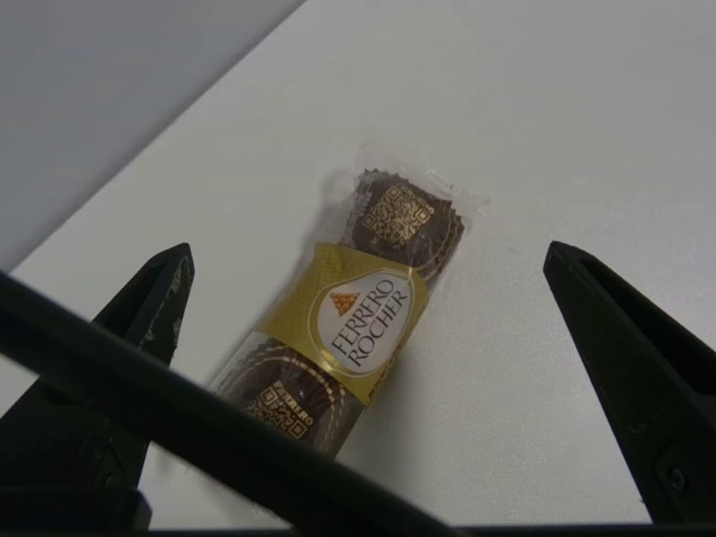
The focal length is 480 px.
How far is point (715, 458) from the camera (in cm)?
6.7
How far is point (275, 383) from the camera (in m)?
0.141
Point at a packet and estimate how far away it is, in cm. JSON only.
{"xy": [301, 375], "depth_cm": 14.1}
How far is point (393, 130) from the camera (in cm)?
21.8
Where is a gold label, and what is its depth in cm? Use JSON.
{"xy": [344, 318], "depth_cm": 14.6}
